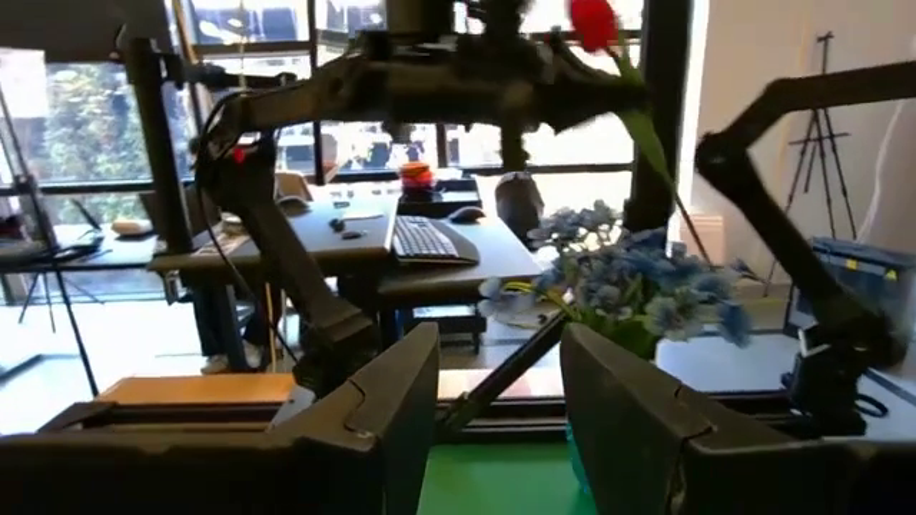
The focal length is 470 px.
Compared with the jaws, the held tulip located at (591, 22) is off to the right.
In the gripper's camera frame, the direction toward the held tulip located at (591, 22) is up.
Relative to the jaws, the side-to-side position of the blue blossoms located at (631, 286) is one hundred twenty millimetres to the right.
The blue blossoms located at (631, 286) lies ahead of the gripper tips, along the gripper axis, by two hundred thirty-three millimetres.
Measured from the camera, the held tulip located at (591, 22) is three hundred forty-two millimetres away.
